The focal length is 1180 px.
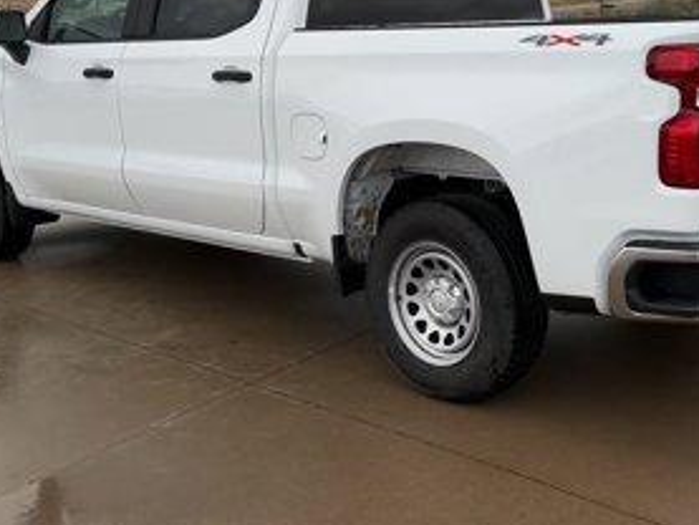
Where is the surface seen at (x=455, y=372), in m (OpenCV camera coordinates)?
(0.42, 0.43, 4.66)

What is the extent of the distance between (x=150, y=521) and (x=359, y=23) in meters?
2.45

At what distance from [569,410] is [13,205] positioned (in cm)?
385

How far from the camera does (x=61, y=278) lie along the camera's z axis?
691cm

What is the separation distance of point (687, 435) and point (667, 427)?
10 cm

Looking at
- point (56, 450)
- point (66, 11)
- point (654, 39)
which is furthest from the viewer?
point (66, 11)

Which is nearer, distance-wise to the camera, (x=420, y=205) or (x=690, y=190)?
(x=690, y=190)

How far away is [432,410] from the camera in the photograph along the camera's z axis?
15.4 ft

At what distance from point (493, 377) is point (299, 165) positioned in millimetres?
1257

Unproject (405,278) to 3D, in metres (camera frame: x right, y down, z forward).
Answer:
(0.23, 0.07, 4.81)

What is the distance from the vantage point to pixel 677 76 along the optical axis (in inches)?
146

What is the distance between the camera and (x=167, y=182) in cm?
573

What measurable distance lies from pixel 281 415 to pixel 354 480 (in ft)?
2.31

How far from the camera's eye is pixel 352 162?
15.7 feet

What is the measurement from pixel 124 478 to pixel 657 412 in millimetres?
2017

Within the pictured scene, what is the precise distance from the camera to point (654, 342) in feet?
17.9

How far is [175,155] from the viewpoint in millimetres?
5684

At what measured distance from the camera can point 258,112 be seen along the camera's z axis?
17.0ft

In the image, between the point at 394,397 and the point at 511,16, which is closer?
the point at 394,397

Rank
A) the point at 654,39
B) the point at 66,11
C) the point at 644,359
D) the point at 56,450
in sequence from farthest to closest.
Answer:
the point at 66,11
the point at 644,359
the point at 56,450
the point at 654,39

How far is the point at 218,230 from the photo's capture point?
18.5 feet

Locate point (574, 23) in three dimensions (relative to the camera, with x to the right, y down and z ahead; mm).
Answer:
(777, -825, 4015)

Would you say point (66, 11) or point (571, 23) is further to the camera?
point (66, 11)
